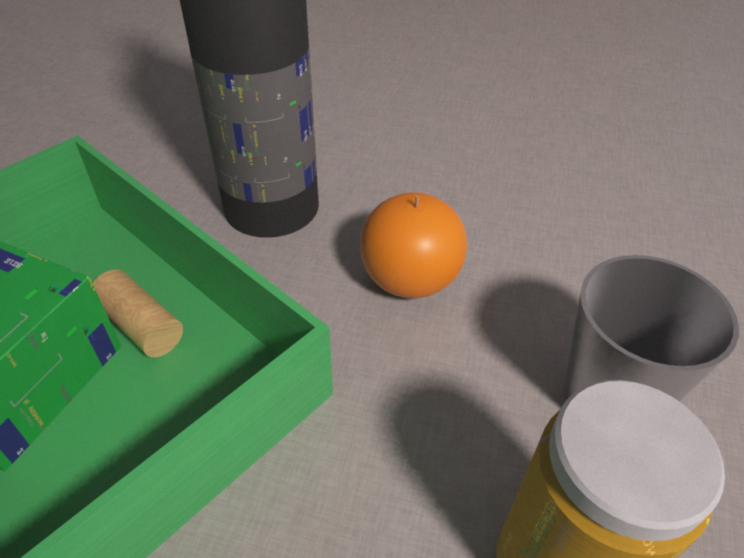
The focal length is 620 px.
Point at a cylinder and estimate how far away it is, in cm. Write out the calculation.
Location: (138, 313)
Opposite edges: (96, 278), (173, 347)
Span in the image = √((173 - 96)² + (347 - 278)²) = 103 px
Real span ≈ 7.8 cm
Depth = focal length · real span / span in the image = 620 · 7.8 / 103 = 47.0 cm
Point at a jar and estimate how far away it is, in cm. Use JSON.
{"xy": [616, 479], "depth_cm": 24.6}
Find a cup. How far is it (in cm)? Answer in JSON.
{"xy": [649, 326], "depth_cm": 42.2}
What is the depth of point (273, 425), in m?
0.397
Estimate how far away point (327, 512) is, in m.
0.382
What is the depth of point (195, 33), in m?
0.427
